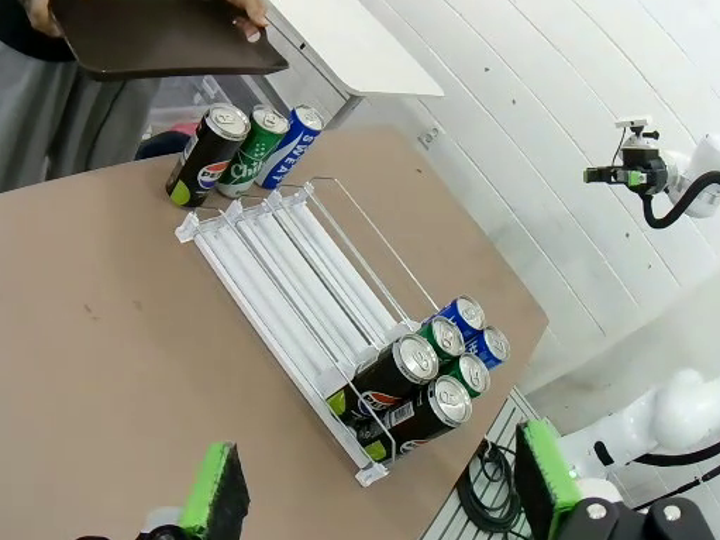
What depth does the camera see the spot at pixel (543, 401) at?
7 ft
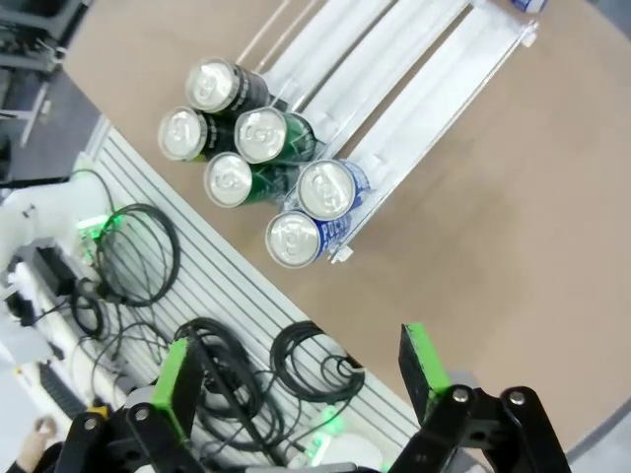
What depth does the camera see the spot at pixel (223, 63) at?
1 ft
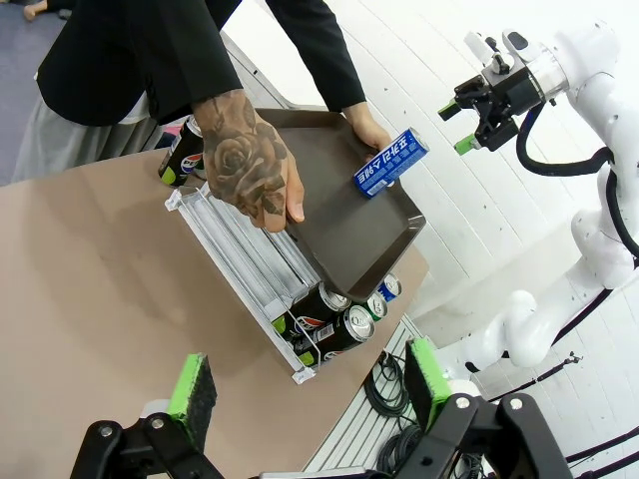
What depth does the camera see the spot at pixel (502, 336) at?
3 ft
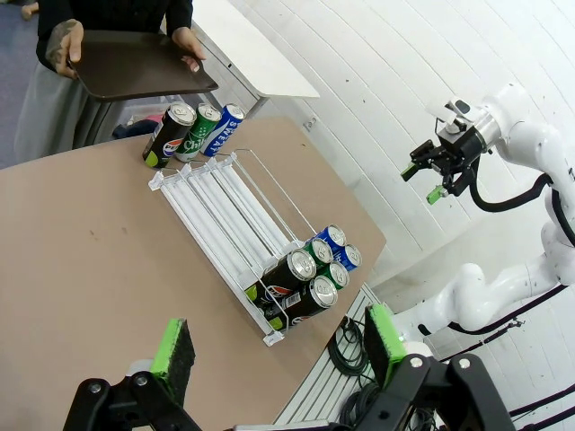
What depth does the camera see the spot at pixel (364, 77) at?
6 ft
